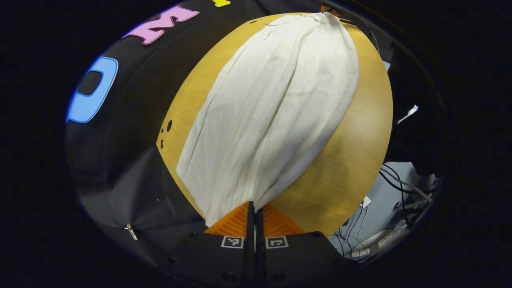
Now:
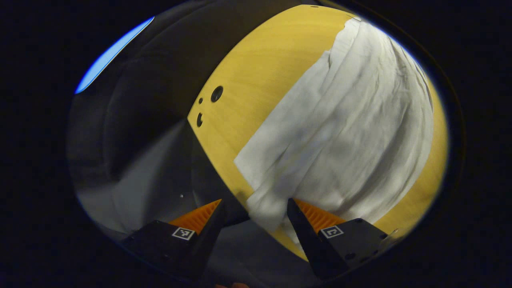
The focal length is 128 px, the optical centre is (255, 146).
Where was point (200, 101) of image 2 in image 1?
[162, 130]
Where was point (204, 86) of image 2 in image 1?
[164, 118]
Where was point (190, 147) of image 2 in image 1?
[160, 163]
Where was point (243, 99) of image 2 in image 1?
[178, 129]
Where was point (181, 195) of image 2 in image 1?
[157, 199]
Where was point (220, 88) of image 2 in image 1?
[171, 121]
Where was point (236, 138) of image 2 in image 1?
[175, 151]
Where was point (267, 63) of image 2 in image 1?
[188, 105]
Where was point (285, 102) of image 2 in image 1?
[189, 129]
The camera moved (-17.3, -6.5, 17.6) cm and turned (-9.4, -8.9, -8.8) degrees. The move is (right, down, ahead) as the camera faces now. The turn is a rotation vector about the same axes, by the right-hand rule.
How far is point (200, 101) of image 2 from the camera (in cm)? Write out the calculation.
Same point in image 1: (162, 130)
Lens distortion: too large to triangulate
Estimated depth: about 37.8 cm
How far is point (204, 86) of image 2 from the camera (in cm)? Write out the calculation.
Same point in image 1: (164, 118)
Lens distortion: too large to triangulate
Estimated depth: about 39.2 cm
